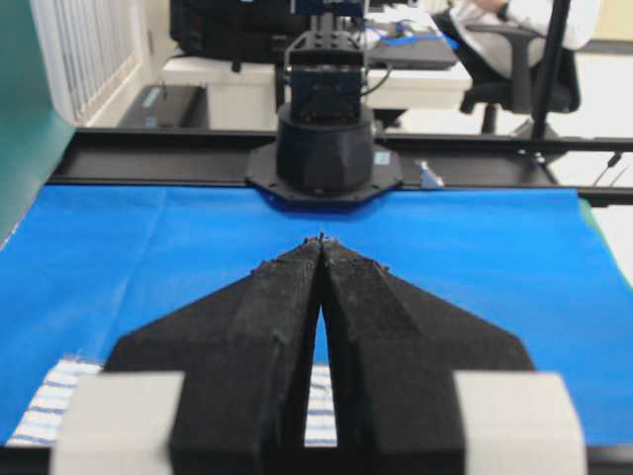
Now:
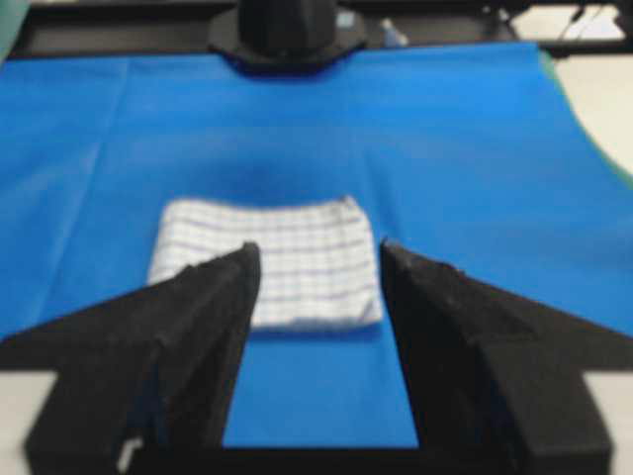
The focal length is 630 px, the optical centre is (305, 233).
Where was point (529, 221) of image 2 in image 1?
[576, 384]
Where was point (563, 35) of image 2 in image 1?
[598, 180]
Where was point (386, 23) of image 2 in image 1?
[422, 163]
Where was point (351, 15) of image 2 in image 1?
[388, 154]
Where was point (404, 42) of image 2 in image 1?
[440, 183]
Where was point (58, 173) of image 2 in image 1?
[85, 304]
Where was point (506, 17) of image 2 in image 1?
[543, 160]
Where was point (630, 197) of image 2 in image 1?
out of view
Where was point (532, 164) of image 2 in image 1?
[576, 319]
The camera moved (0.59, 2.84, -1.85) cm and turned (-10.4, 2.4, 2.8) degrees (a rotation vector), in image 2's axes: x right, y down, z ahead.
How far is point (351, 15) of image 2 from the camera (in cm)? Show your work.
In image 1: (388, 154)
Lens distortion: small
With the camera's turn undone = (388, 154) rotated by (10.4, -2.4, -2.8) degrees = (357, 31)
Disparity in y = 31 - 15 = 16 px
Pixels from centre = 31 - 233 = -202 px
Depth = (focal length * move down - pixels from centre * move ahead) / disparity = (630 * 2.84 - (-202) * (-1.85)) / 16 = (1789.2 - 373.7) / 16 = 1415.5 / 16 = 88.5 cm
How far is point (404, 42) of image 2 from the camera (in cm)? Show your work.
In image 1: (440, 183)
Lens distortion: small
With the camera's turn undone = (440, 183) rotated by (10.4, -2.4, -2.8) degrees = (411, 60)
Disparity in y = 60 - 42 = 18 px
Pixels from centre = 60 - 233 = -173 px
Depth = (focal length * move down - pixels from centre * move ahead) / disparity = (630 * 2.84 - (-173) * (-1.85)) / 18 = (1789.2 - 320.05) / 18 = 1469.15 / 18 = 81.6 cm
